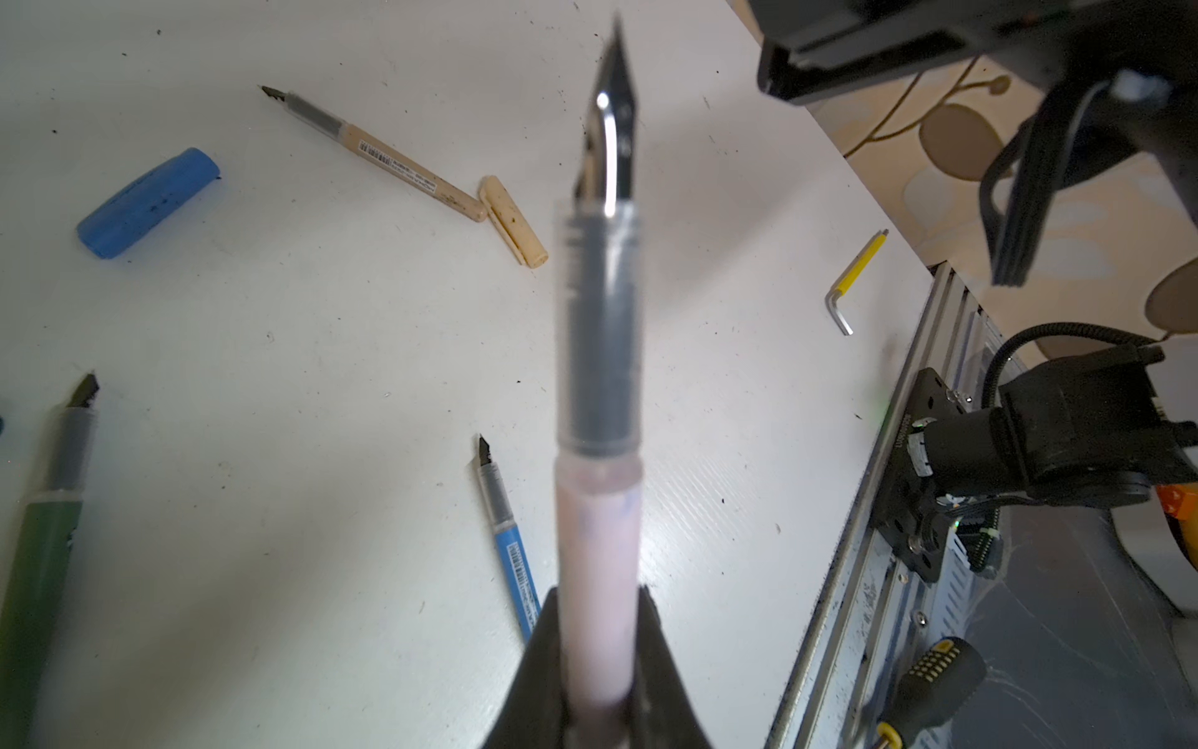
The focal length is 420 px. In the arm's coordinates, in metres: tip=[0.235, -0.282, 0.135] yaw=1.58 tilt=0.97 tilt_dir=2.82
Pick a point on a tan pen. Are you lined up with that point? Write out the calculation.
Tan pen: pixel (347, 133)
Spot straight below the gripper: (479, 596)
Error right in the picture: about -0.098 m
Error up in the picture: about 0.212 m
Picture right, in the arm's axes = (cos(yaw), sin(yaw)) = (cos(1.58), sin(1.58)) = (-0.009, 1.000)
Picture up, in the arm's axes = (-sin(yaw), cos(yaw)) = (-1.000, -0.009)
Move = error right * picture right + error up * picture up = -0.098 * (-0.009, 1.000) + 0.212 * (-1.000, -0.009) = (-0.211, -0.100) m
Target = tip + move = (0.235, -0.282) + (-0.211, -0.100) = (0.024, -0.382) m
Distance to move = sqrt((-0.211)^2 + (-0.100)^2) = 0.233 m
Lined up (within 0.02 m)? 0.233 >= 0.02, so no
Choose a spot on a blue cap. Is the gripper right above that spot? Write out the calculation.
Blue cap: pixel (164, 188)
Spot straight below the gripper: (479, 596)
Error right in the picture: about -0.155 m
Error up in the picture: about 0.150 m
Picture right, in the arm's axes = (cos(yaw), sin(yaw)) = (cos(1.58), sin(1.58)) = (-0.009, 1.000)
Picture up, in the arm's axes = (-sin(yaw), cos(yaw)) = (-1.000, -0.009)
Move = error right * picture right + error up * picture up = -0.155 * (-0.009, 1.000) + 0.150 * (-1.000, -0.009) = (-0.149, -0.156) m
Target = tip + move = (0.235, -0.282) + (-0.149, -0.156) = (0.086, -0.438) m
Distance to move = sqrt((-0.149)^2 + (-0.156)^2) = 0.216 m
Lined up (within 0.02 m)? 0.216 >= 0.02, so no
